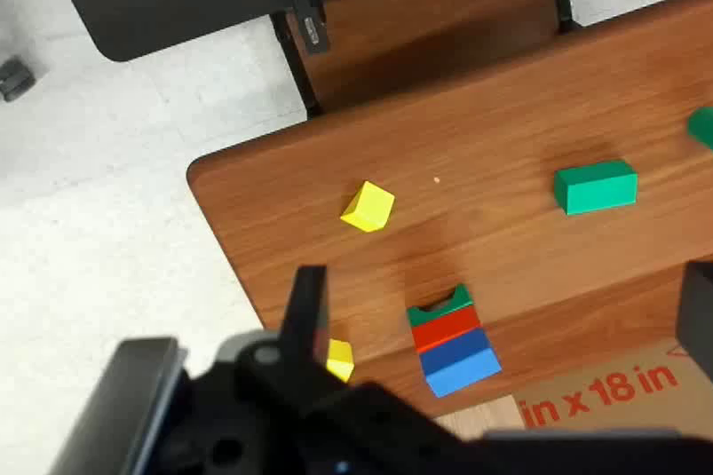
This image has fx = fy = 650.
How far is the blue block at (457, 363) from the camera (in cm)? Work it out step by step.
Actual size ≈ 6.2 cm
Opposite edges: (426, 378), (491, 348)
Size in the image = √((491 − 426)² + (378 − 348)²) = 72 px
Distance = focal length × actual size / size in the image = 650 × 6.2 / 72 = 56.0 cm
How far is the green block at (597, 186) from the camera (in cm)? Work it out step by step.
Actual size ≈ 6.8 cm
Opposite edges: (555, 194), (637, 180)
Size in the image = √((637 − 555)² + (194 − 180)²) = 83 px
Distance = focal length × actual size / size in the image = 650 × 6.8 / 83 = 53.3 cm
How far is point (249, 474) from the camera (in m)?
0.115
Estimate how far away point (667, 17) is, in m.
0.507
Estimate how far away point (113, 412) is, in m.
0.097
